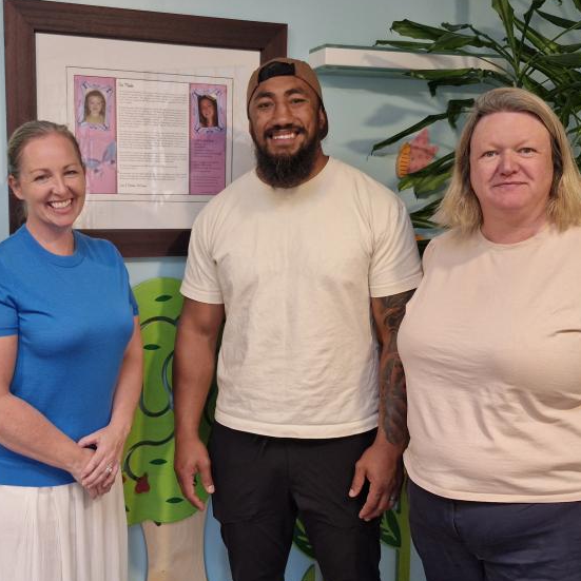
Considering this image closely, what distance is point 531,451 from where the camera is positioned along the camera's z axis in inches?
55.3

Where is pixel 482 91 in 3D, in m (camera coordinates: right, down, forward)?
(0.60, -0.63, 2.35)

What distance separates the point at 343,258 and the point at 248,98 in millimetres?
493

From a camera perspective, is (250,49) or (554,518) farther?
(250,49)

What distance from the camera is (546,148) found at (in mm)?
1452

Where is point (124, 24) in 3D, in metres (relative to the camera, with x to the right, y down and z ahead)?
(-0.43, -0.69, 1.94)

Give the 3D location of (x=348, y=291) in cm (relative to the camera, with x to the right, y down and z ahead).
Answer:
(14, 0, 180)

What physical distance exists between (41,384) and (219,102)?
37.5 inches

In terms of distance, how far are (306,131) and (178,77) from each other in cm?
43

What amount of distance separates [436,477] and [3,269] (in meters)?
0.96

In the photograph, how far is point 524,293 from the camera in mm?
1426

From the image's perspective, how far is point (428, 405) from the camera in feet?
5.05

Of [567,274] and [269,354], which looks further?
[269,354]

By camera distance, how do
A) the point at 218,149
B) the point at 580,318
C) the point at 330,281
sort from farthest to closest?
1. the point at 218,149
2. the point at 330,281
3. the point at 580,318

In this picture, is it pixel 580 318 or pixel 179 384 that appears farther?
pixel 179 384

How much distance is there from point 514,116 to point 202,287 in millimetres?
863

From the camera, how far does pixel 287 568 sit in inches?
89.4

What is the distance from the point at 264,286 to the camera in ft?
5.88

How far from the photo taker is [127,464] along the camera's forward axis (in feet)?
6.88

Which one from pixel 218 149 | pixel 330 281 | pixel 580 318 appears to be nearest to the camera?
pixel 580 318

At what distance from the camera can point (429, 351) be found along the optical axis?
1.51m

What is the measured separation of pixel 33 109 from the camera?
1873 millimetres

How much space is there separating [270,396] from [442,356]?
48 cm
